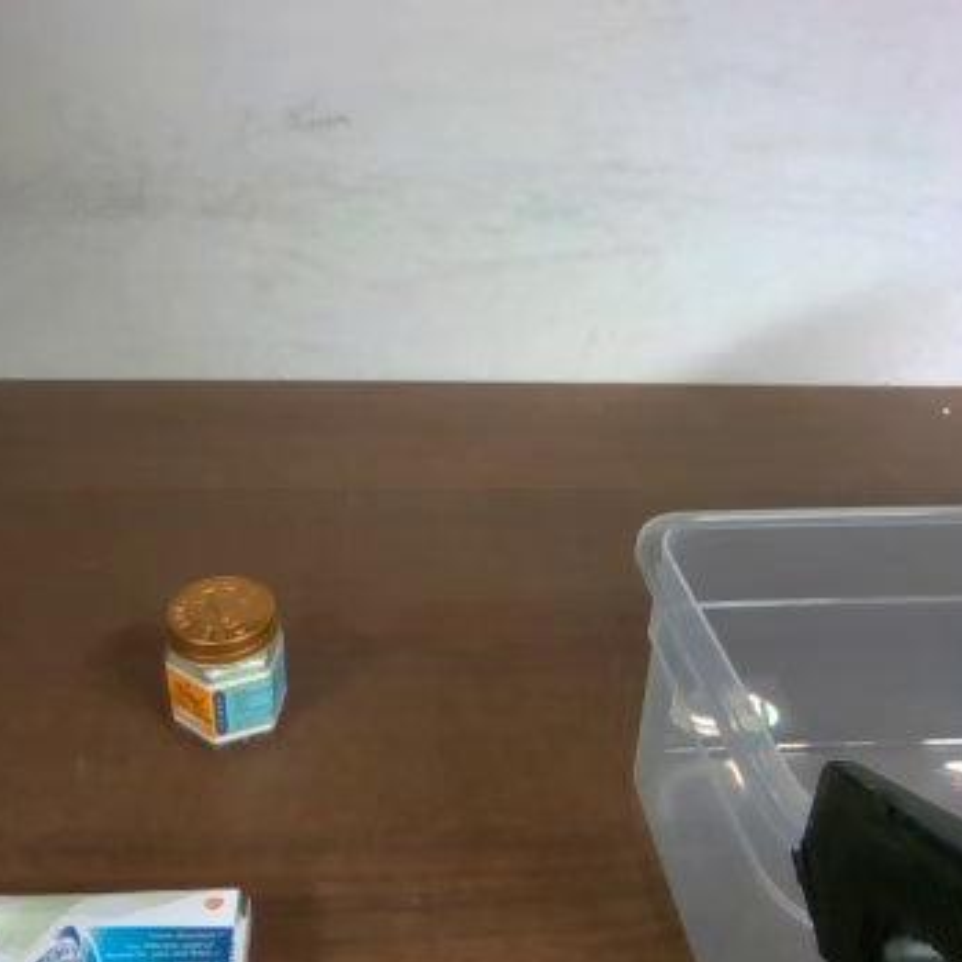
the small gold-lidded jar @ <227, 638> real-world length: 61 mm
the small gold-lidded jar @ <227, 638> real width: 43 mm
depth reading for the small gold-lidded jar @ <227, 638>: 318 mm
